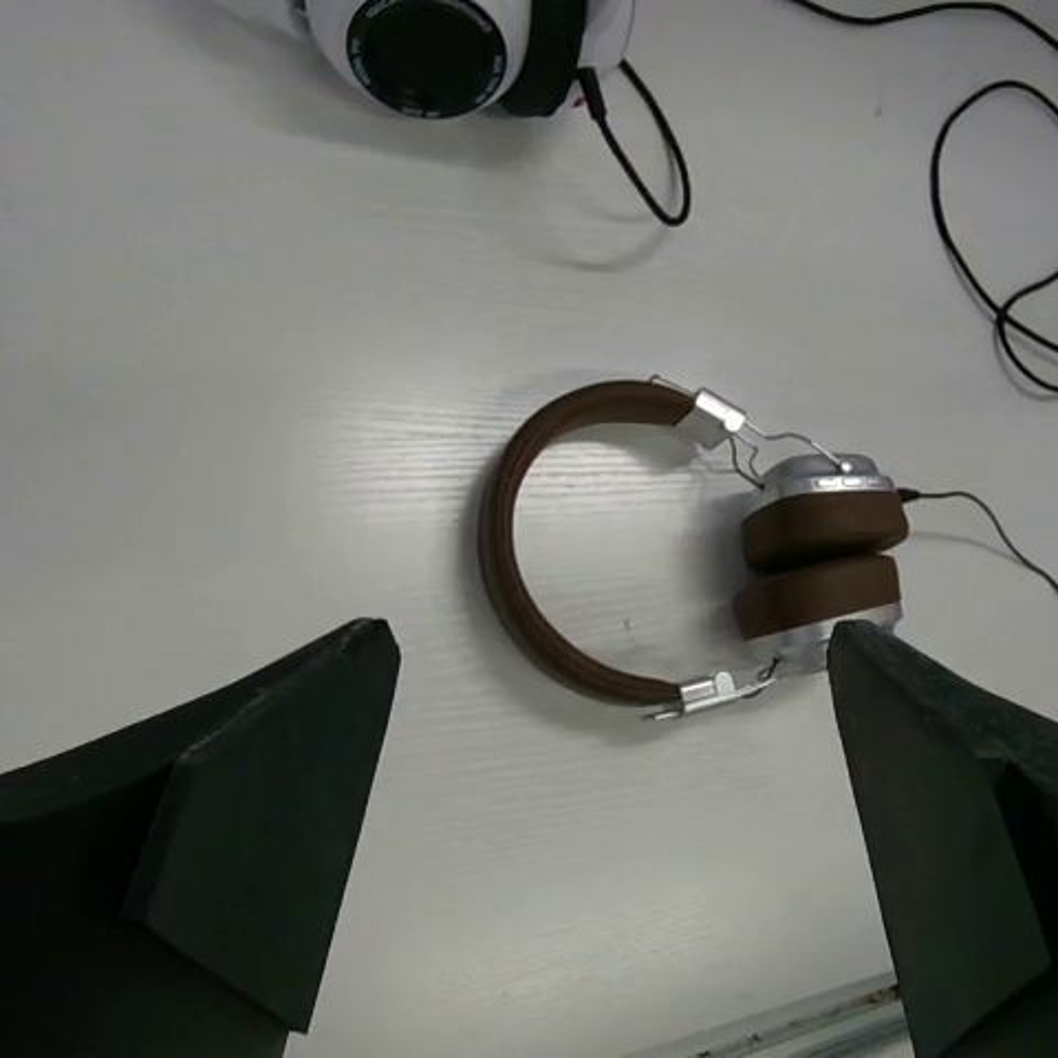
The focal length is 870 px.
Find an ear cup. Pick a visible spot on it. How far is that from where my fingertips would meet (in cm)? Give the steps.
Where the fingertips would meet: at (607, 635), depth ≈ 14.9 cm
Ear cup: at (799, 530), depth ≈ 39.3 cm
Ahead = object depth − fingertip depth = 39.3 − 14.9 = 24.4 cm
Right of the fingertips ≈ 7.8 cm
Down from the fingertips ≈ -2.1 cm
Straight-line distance = √(ahead² + right² + down²) = √(24.4² + 7.8² + (-2.1)²) = 25.7 cm
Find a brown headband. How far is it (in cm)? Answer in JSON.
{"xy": [607, 402], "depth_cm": 40.0}
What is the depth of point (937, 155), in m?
0.568
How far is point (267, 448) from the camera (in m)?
0.358
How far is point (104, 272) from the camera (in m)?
0.343
